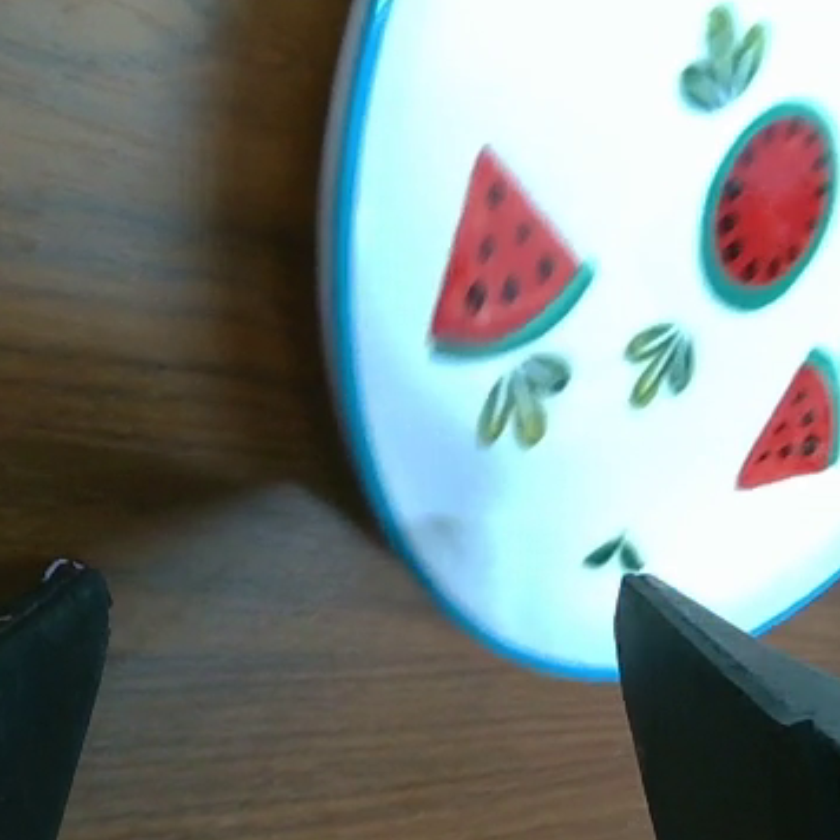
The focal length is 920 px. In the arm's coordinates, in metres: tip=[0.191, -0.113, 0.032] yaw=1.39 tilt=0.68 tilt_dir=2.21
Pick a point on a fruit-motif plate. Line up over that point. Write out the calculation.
Fruit-motif plate: pixel (711, 159)
Going straight down, the gripper lands at: (296, 534)
Offset right in the image ~ 0.083 m
Offset up in the image ~ 0.064 m
Image right, in the arm's axes = (cos(yaw), sin(yaw)) = (cos(1.39), sin(1.39)) = (0.180, 0.984)
Image up, in the arm's axes = (-sin(yaw), cos(yaw)) = (-0.984, 0.180)
Move = offset right * image right + offset up * image up = 0.083 * (0.180, 0.984) + 0.064 * (-0.984, 0.180) = (-0.048, 0.093) m
Goal = tip + move = (0.191, -0.113) + (-0.048, 0.093) = (0.143, -0.020) m
Length of the move = sqrt((-0.048)**2 + 0.093**2) = 0.105 m
Lined up before moving (within 0.02 m)? 0.105 >= 0.02, so no
